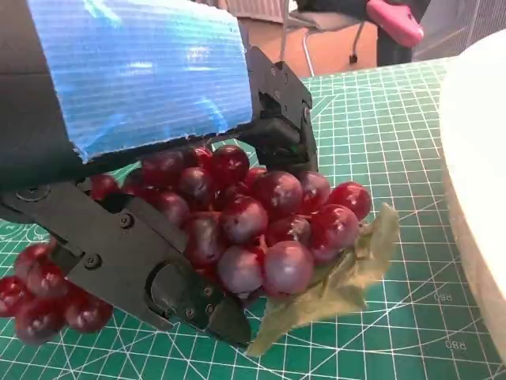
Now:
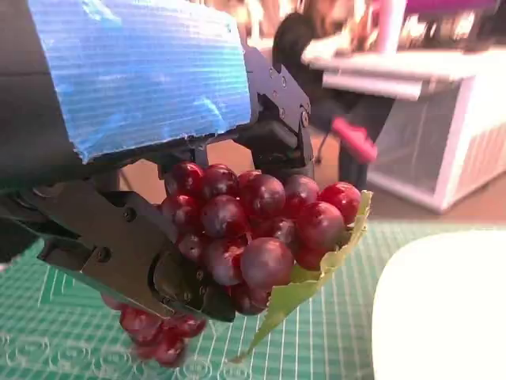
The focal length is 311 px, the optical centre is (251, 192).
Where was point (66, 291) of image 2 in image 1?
hidden
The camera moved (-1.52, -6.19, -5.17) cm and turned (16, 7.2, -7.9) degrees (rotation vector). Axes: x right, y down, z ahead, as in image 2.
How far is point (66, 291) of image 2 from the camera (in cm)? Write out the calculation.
In image 1: hidden, so can't triangulate
Depth: about 28.0 cm
